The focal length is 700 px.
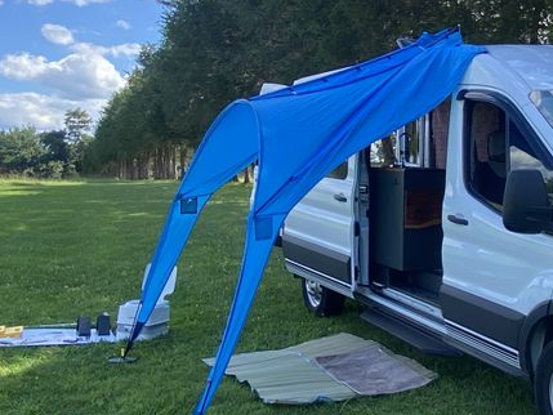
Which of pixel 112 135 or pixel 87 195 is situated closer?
pixel 87 195

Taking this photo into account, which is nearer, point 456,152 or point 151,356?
point 456,152

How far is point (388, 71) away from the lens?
5168 mm

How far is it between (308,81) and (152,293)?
7.85 ft

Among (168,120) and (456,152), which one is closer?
(456,152)

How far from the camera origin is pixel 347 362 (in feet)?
20.2

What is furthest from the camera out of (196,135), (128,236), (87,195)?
(196,135)

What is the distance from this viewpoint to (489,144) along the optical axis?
4.98 meters

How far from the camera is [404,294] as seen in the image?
6.05 metres

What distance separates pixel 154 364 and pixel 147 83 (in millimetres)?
41897

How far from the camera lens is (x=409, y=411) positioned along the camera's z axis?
198 inches

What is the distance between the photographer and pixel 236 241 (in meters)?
14.5

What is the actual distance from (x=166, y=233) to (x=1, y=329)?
239 centimetres

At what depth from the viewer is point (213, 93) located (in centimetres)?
2907

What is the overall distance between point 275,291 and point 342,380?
147 inches

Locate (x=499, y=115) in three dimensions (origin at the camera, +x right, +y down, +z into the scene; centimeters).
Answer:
(162, -67, 493)

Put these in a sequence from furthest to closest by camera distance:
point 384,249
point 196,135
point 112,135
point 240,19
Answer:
point 112,135 → point 196,135 → point 240,19 → point 384,249

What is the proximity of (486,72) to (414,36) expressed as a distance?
10.6 m

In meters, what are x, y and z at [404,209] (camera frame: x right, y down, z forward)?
(1.12, 0.02, 6.11)

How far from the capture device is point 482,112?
5016 millimetres

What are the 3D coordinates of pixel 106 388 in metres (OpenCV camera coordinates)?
(-1.30, 1.39, 5.79)

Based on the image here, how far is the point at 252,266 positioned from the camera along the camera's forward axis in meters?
4.27

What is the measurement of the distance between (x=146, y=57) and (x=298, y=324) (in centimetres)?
4786
